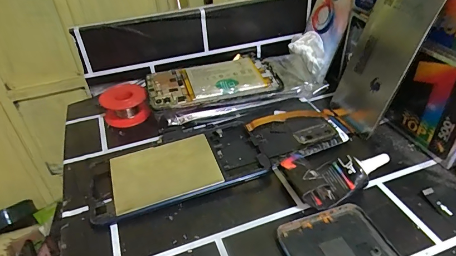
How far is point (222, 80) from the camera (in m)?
0.375
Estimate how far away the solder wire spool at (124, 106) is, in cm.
39.2
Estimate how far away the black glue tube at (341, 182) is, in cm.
28.3
